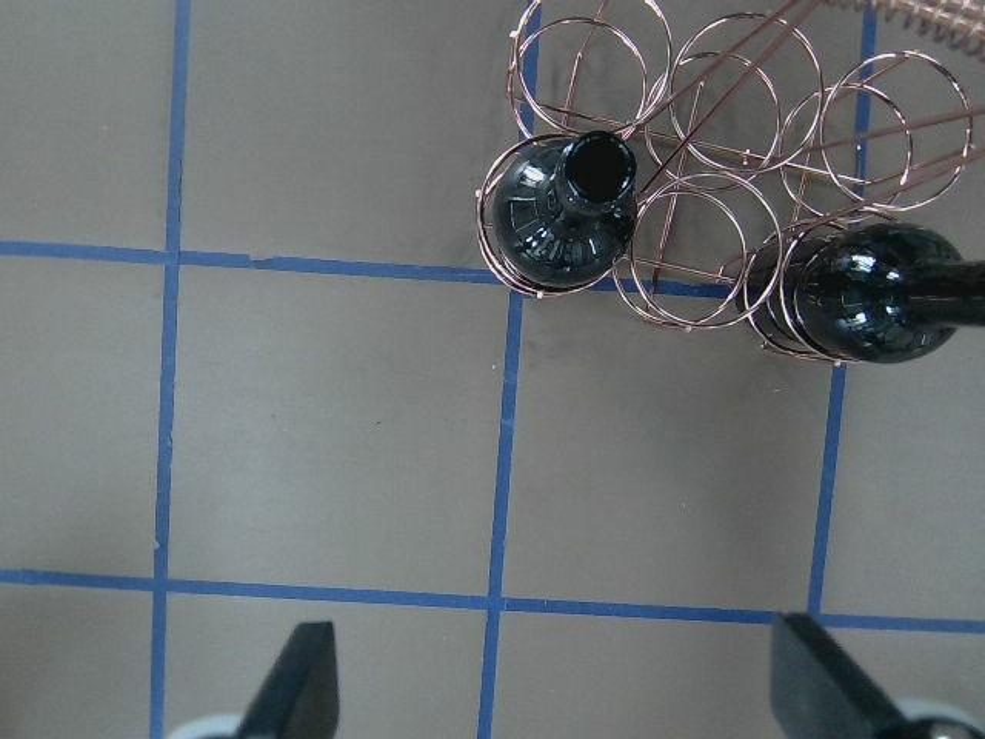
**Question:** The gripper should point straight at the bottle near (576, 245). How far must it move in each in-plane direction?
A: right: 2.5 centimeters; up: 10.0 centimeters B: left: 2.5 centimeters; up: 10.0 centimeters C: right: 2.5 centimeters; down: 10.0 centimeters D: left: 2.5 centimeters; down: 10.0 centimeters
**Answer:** A

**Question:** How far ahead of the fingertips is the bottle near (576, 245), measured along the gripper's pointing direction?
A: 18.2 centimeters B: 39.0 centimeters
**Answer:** A

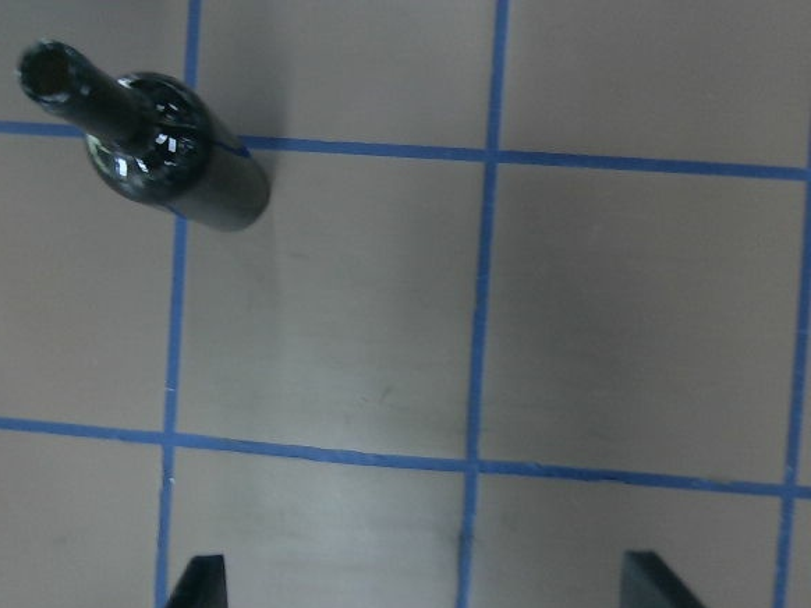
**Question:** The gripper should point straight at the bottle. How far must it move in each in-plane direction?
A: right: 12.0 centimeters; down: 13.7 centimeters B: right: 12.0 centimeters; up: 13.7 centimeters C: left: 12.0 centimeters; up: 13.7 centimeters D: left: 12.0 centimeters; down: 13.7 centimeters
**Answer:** C

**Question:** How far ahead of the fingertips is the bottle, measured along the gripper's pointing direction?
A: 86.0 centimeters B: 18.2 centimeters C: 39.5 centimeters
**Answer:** B

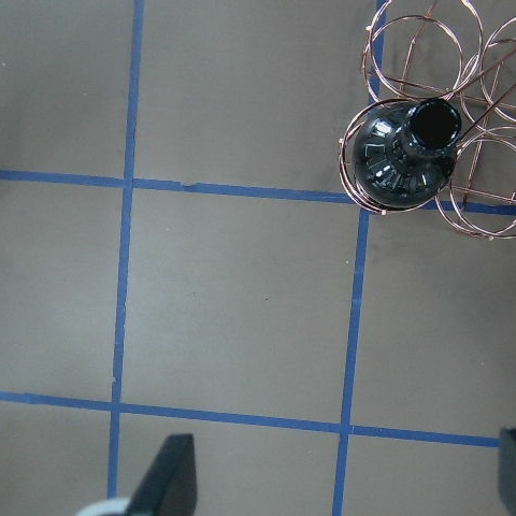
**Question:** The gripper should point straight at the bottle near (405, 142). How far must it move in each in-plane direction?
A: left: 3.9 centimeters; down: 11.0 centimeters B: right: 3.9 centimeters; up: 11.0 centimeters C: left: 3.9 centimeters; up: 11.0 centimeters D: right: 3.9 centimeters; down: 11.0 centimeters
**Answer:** B

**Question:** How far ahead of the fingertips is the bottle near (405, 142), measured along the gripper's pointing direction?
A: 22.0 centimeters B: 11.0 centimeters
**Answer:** B

